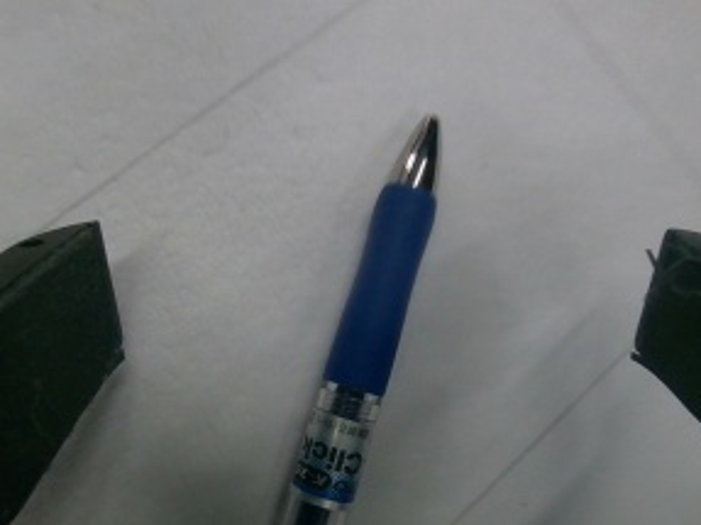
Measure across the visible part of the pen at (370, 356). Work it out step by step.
Physical size ~ 1.1 cm
Edges: (333, 346), (391, 362)
Size in pixels = sqrt((391 - 333)**2 + (362 - 346)**2) = 60 px
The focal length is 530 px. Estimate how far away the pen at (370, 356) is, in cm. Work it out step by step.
Depth = focal length * physical size / size in pixels = 530 * 1.1 / 60 = 9.7 cm
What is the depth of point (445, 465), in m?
0.102
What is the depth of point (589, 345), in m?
0.108
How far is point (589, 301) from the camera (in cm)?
10.9
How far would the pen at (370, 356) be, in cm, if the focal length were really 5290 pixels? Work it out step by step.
Depth = focal length * physical size / size in pixels = 5290 * 1.1 / 60 = 97.0 cm
